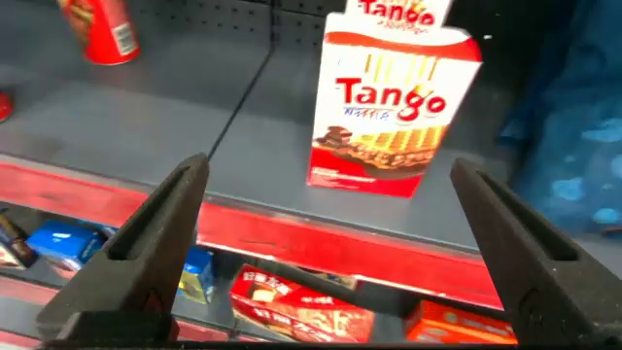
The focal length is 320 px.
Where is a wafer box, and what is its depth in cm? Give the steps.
Position in the image: (398, 73)
Edges: (317, 98), (453, 115)
Size in the image = sqrt((453 - 317)**2 + (115 - 98)**2) = 137 px
Real size ~ 10.1 cm
Depth = focal length * real size / size in the image = 320 * 10.1 / 137 = 23.6 cm
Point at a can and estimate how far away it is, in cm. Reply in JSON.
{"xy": [98, 17], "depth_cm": 37.1}
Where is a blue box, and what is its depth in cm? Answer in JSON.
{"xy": [65, 242], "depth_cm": 55.7}
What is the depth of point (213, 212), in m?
0.286
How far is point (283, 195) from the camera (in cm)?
30.0
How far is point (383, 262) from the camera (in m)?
0.279
